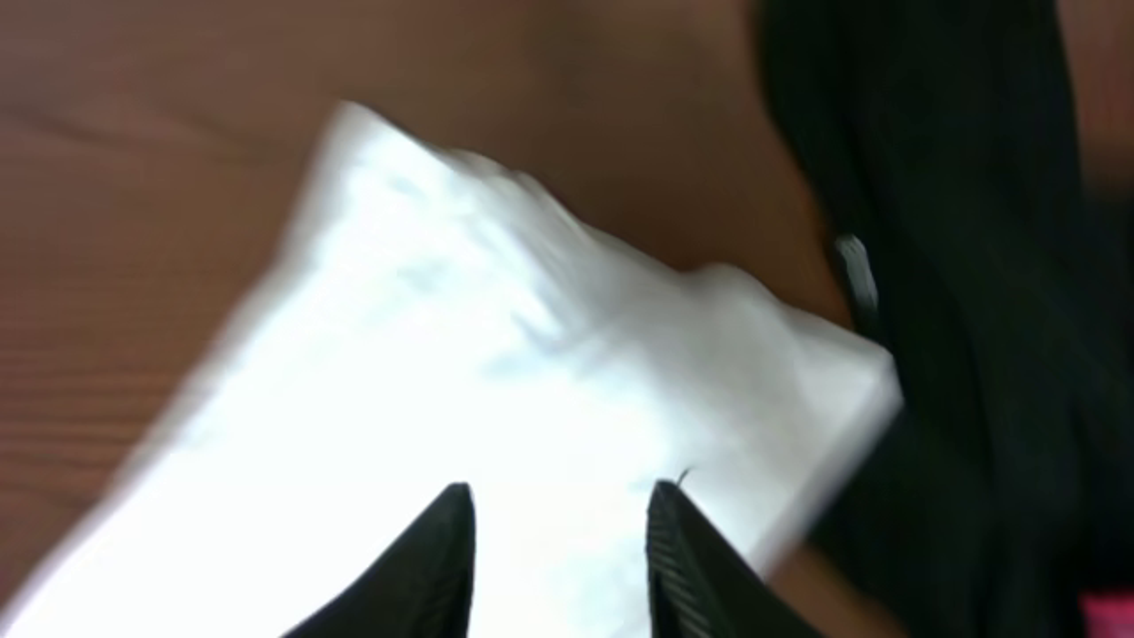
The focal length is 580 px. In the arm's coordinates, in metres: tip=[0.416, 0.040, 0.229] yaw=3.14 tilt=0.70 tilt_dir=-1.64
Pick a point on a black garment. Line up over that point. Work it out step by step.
Black garment: pixel (978, 523)
Going straight down, the gripper lands at: (540, 492)
Error right in the picture ~ 0.235 m
Error up in the picture ~ -0.017 m
Picture right, in the arm's axes = (cos(yaw), sin(yaw)) = (cos(3.14), sin(3.14)) = (-1.000, 0.002)
Picture up, in the arm's axes = (-sin(yaw), cos(yaw)) = (-0.002, -1.000)
Move = error right * picture right + error up * picture up = 0.235 * (-1.000, 0.002) + (-0.017) * (-0.002, -1.000) = (-0.235, 0.017) m
New position = tip + move = (0.416, 0.040) + (-0.235, 0.017) = (0.181, 0.057) m
Distance to move = sqrt((-0.235)**2 + 0.017**2) = 0.236 m
Already lined up (within 0.02 m)? 0.236 >= 0.02, so no
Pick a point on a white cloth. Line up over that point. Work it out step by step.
White cloth: pixel (458, 344)
Going straight down, the gripper lands at: (540, 492)
Error right in the picture ~ -0.048 m
Error up in the picture ~ 0.082 m
Picture right, in the arm's axes = (cos(yaw), sin(yaw)) = (cos(3.14), sin(3.14)) = (-1.000, 0.002)
Picture up, in the arm's axes = (-sin(yaw), cos(yaw)) = (-0.002, -1.000)
Move = error right * picture right + error up * picture up = -0.048 * (-1.000, 0.002) + 0.082 * (-0.002, -1.000) = (0.048, -0.082) m
New position = tip + move = (0.416, 0.040) + (0.048, -0.082) = (0.464, -0.042) m
Distance to move = sqrt(0.048**2 + (-0.082)**2) = 0.095 m
Already lined up (within 0.02 m)? 0.095 >= 0.02, so no
